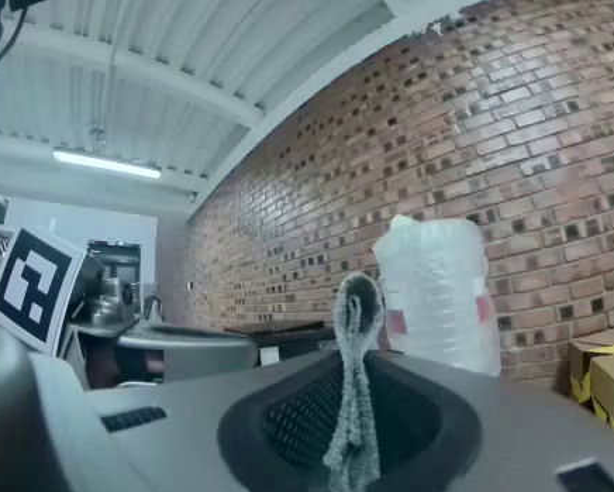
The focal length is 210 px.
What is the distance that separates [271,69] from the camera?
4.756 ft

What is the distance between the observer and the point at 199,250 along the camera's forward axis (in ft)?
8.438

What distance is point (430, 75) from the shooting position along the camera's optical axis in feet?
2.263

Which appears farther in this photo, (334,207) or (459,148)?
(334,207)

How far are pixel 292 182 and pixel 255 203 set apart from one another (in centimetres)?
43.5

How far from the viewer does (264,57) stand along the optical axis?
1.339m

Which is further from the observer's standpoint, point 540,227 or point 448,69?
point 448,69

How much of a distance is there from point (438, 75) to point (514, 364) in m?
1.186

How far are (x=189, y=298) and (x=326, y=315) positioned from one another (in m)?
2.519

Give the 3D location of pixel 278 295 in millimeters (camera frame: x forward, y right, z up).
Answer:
(1311, -181, -301)

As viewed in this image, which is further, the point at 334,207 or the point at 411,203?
the point at 334,207

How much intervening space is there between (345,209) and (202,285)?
6.903 ft

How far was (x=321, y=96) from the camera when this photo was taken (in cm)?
120.6

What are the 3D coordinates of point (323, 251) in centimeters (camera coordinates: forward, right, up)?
(106.2, 7.9, -2.8)

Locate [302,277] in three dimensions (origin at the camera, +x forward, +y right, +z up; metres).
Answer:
(1.164, -0.029, -0.168)

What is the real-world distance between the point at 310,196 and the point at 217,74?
140.8 cm

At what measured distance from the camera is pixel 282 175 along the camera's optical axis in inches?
54.94

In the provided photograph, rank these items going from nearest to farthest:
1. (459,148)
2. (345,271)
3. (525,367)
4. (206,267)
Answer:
(525,367) < (459,148) < (345,271) < (206,267)

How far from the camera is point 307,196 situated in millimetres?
1188

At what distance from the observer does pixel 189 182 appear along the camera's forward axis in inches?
107.96

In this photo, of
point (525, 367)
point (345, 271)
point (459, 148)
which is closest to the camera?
point (525, 367)

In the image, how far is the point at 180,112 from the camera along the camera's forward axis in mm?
1809

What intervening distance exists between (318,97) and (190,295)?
2.755 m
